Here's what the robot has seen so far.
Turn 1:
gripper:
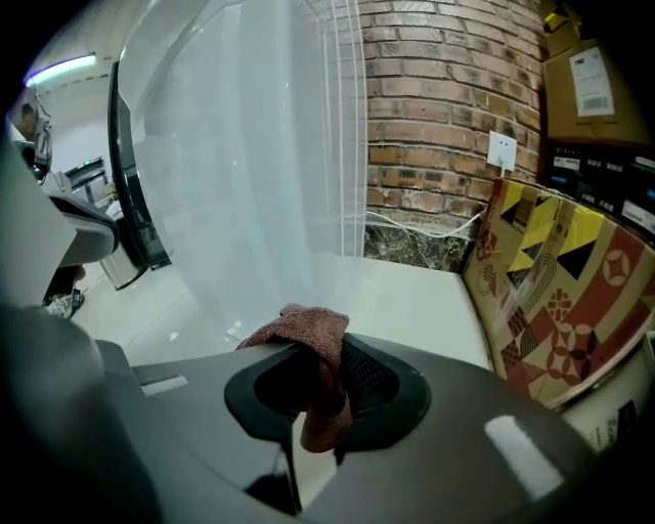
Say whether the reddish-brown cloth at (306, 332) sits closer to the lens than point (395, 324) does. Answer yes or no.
Yes
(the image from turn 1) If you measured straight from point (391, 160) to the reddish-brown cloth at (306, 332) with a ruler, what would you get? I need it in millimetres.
451 millimetres
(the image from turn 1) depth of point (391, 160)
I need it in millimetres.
364 millimetres
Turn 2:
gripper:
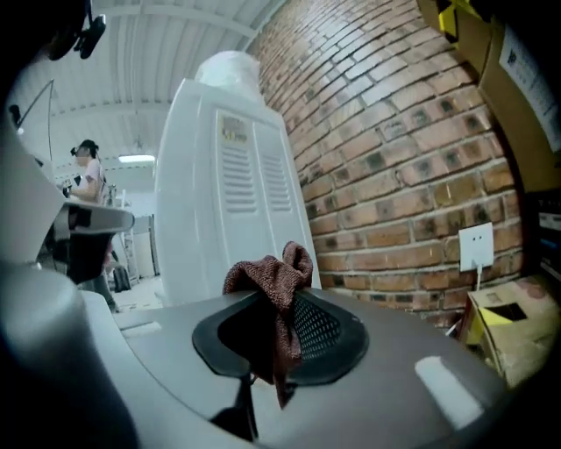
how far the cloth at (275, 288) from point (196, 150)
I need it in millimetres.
214 millimetres
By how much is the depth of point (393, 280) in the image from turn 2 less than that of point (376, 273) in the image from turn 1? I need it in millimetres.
203 millimetres
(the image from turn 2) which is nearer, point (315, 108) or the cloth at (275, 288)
The cloth at (275, 288)
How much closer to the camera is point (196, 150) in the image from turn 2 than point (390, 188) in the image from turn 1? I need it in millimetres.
238 millimetres
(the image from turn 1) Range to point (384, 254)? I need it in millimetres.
499 millimetres
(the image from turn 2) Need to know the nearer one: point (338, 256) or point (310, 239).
Point (310, 239)
